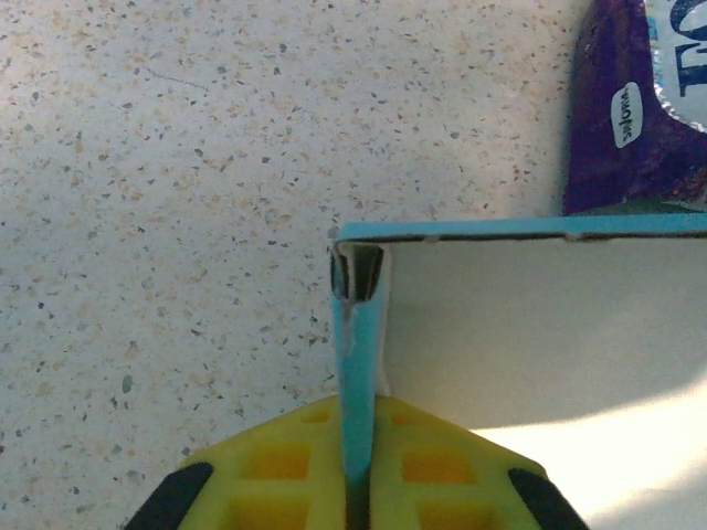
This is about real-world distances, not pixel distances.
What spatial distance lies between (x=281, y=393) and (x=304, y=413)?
63 millimetres

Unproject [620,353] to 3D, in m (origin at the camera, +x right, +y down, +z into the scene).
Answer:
(0.066, 0.022, 0.105)

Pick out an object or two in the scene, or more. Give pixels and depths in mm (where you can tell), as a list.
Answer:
- white inner floor [530, 331]
- purple sweet packet [632, 122]: 139 mm

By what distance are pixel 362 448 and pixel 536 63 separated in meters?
0.178

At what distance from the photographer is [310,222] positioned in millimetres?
157

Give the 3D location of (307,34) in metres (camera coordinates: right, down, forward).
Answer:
(-0.019, -0.097, 0.180)

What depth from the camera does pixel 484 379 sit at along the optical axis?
0.114 metres

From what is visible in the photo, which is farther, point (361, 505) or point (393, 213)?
point (393, 213)

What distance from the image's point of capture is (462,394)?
0.118m

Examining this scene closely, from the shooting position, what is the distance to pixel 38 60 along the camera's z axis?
0.564 ft

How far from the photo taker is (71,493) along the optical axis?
0.427 feet

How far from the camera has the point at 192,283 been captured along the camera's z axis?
0.150 meters

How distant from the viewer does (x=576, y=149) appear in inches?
6.23

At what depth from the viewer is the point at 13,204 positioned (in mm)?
155

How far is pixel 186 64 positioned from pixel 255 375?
5.04 inches

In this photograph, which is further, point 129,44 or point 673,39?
point 129,44

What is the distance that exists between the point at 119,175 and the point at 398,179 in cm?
10.4

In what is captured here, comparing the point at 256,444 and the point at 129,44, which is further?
the point at 129,44
